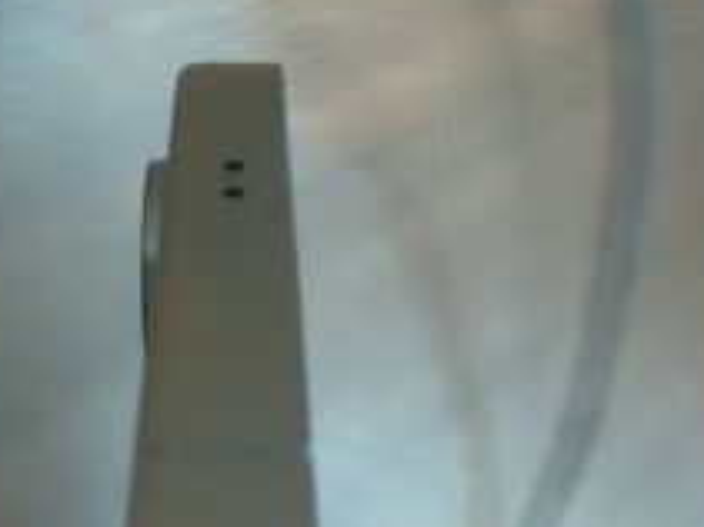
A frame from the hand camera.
Question: Who's farther from the camera here, the spot at pixel column 178, row 168 or the spot at pixel column 545, row 58? Answer in a sentence.
Answer: Of the spot at pixel column 178, row 168 and the spot at pixel column 545, row 58, the camera is farther from the spot at pixel column 545, row 58.

Question: The spot at pixel column 265, row 401 and the spot at pixel column 695, row 245: which one is nearer to the camera? Answer in a sentence.
Answer: Of the spot at pixel column 265, row 401 and the spot at pixel column 695, row 245, the one in front from the camera's view is the spot at pixel column 265, row 401.

Question: Please identify which of the spot at pixel column 275, row 215 and the spot at pixel column 642, row 435 is nearest the camera. Answer in a sentence.
Answer: In the depth comparison of the spot at pixel column 275, row 215 and the spot at pixel column 642, row 435, the closer one is the spot at pixel column 275, row 215.

Question: The spot at pixel column 31, row 308 is how far from the camera? Answer in a sentence.
Answer: The spot at pixel column 31, row 308 sits 171 millimeters from the camera.

Question: Tell me the distance between the spot at pixel column 265, row 401 and the spot at pixel column 545, row 58. Answer in a sentence.
Answer: The spot at pixel column 545, row 58 lies at a distance from the spot at pixel column 265, row 401 of about 226 millimeters.

